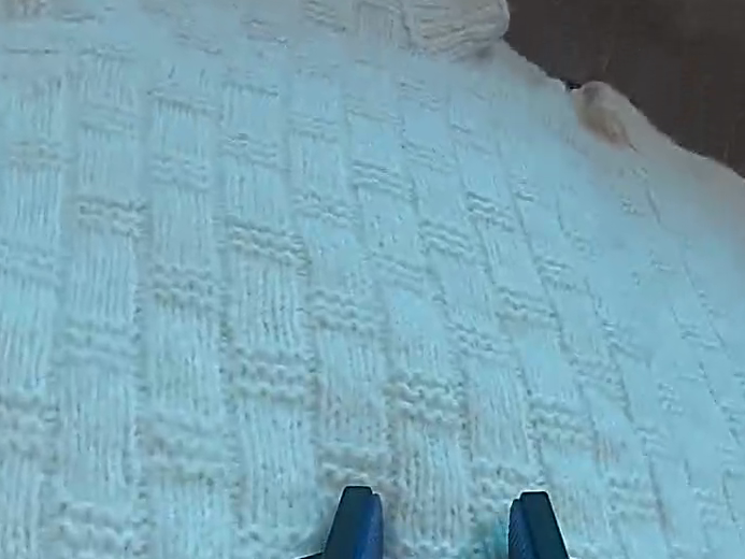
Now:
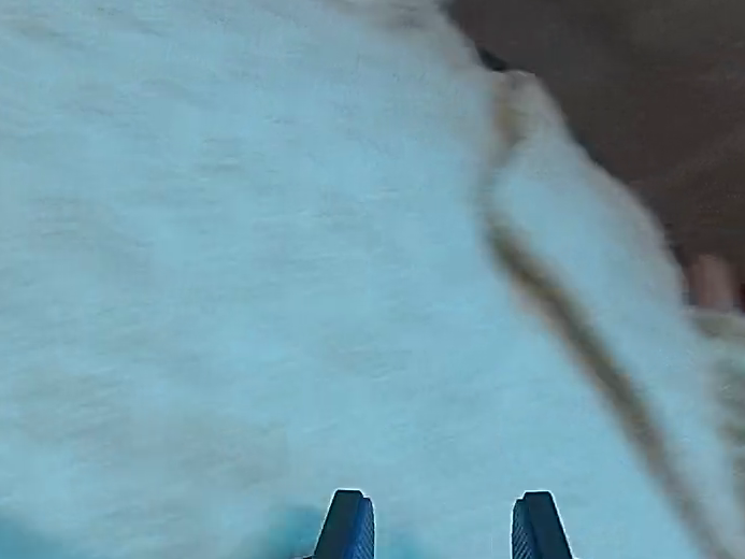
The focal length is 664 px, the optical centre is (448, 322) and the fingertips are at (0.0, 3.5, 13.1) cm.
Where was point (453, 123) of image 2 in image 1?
[552, 128]
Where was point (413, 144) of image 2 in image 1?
[525, 149]
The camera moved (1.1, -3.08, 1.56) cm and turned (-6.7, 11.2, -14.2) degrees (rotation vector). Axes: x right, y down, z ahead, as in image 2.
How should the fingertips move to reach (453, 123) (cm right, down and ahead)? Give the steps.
Match in image 1: (552, 128)
Lens distortion: small
Corrected for the turn = (552, 128) rotated by (6.7, -11.2, 14.2) degrees = (479, 62)
Shift in y = 62 − 123 = -61 px
Pixels from centre = 62 − 322 = -260 px
Depth = (focal length × move down − pixels from centre × move ahead) / shift = (664 × (-3.08) − (-260) × 1.56) / (-61) = (-2045.12 − (-405.6)) / (-61) = -1639.52 / (-61) = 26.9 cm
Right of the camera ≈ 0.2 cm
Down from the camera ≈ -8.3 cm
From the fingertips = (right, down, depth) − fingertips = (0.2, -8.3, 26.9) − (0.0, 3.5, 13.1) = (0.2, -11.8, 13.8) cm
Would closing now pinch that exact spot? no
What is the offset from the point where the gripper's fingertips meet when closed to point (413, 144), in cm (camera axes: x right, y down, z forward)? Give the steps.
Match in image 1: (525, 149)
Lens distortion: small
Corrected for the turn = (525, 149) rotated by (6.7, -11.2, 14.2) degrees = (447, 75)
Shift in y = 75 − 144 = -69 px
Pixels from centre = 75 − 322 = -247 px
Depth = (focal length × move down − pixels from centre × move ahead) / shift = (664 × (-3.08) − (-247) × 1.56) / (-69) = (-2045.12 − (-385.32)) / (-69) = -1659.8 / (-69) = 24.1 cm
Right of the camera = (x − centre x) × depth / focal length = (413 − 448) × 24.1 / 664 = -1.3 cm
Down from the camera = (y − centre y) × depth / focal length = (144 − 322) × 24.1 / 664 = -6.5 cm
From the fingertips = (right, down, depth) − fingertips = (-1.3, -6.5, 24.1) − (0.0, 3.5, 13.1) = (-1.3, -10.0, 11.0) cm
Would closing now pinch that exact spot? no
